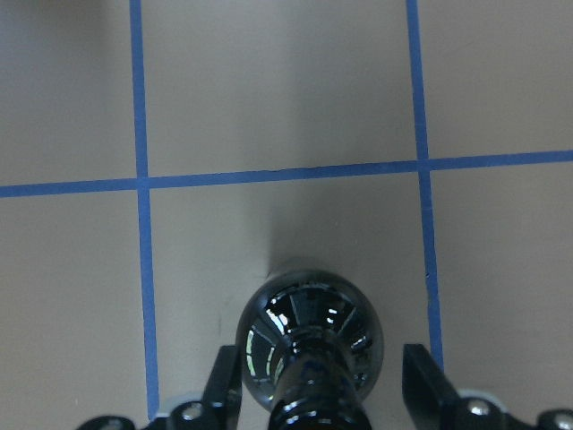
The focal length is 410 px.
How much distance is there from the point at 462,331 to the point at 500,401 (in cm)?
6.8

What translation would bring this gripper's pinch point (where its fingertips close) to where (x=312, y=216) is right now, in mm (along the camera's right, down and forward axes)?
(7, -57, 194)

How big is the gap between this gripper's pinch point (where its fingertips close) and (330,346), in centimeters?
0.8

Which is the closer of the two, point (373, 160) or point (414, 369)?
point (414, 369)

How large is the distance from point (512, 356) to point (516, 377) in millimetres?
18

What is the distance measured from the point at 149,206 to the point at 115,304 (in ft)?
0.29

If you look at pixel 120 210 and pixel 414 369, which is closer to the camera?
pixel 414 369

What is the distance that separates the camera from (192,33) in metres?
0.36

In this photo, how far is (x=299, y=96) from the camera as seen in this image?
35.8 centimetres

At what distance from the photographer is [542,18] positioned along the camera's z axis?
360mm

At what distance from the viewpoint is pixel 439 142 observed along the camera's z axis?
1.170ft

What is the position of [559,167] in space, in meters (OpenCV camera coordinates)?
(0.232, -0.041, 0.356)

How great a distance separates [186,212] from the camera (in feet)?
1.16

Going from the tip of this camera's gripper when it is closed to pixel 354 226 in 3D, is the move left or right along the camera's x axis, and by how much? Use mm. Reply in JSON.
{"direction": "right", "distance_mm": 43}

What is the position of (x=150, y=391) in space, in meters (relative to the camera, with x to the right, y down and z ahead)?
(-0.118, 0.150, 0.349)

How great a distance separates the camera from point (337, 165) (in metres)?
0.36

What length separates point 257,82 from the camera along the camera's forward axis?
35.9 cm

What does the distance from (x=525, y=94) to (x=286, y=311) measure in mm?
305

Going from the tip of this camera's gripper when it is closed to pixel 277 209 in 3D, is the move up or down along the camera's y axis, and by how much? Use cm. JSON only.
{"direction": "up", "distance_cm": 6.3}

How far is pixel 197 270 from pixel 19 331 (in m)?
0.16

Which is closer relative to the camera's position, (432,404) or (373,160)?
(432,404)

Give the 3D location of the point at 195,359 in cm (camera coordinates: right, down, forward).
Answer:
(-8.0, 12.3, 35.0)

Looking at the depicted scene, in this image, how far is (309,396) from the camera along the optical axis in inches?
4.78

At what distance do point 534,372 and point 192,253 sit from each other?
30.9cm

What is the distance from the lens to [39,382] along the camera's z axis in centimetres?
34.9
